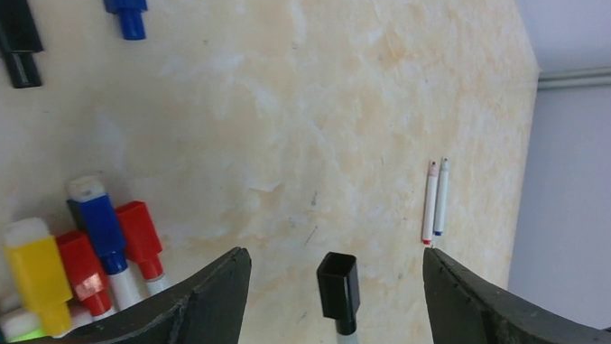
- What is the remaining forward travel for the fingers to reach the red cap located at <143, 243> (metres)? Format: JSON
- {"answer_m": 0.013}
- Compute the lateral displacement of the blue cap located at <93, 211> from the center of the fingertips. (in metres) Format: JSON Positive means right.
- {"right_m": -0.092}
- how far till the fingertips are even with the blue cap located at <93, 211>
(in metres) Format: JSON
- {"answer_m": 0.012}
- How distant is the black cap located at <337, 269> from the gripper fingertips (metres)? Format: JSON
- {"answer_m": 0.009}
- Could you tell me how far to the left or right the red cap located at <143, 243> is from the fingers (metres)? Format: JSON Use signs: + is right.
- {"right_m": -0.081}
